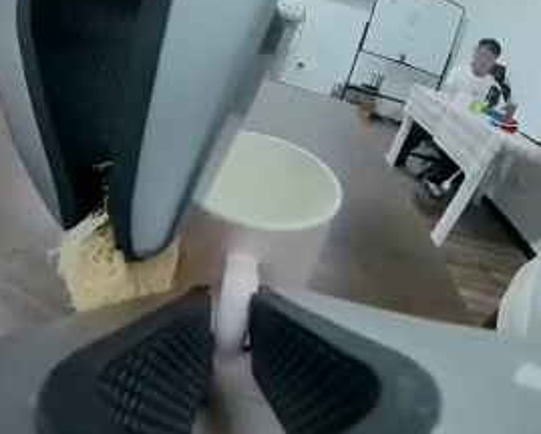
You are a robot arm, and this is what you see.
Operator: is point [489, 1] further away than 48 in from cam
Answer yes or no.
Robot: Yes.
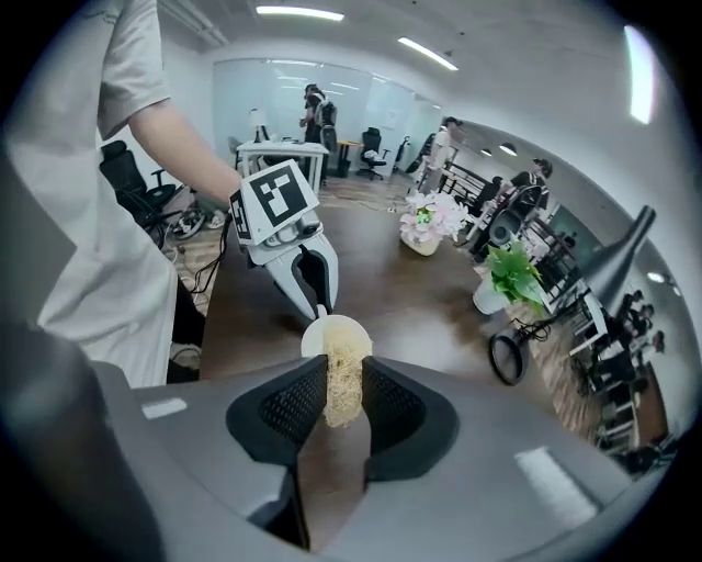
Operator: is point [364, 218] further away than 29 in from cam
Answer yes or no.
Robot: No.
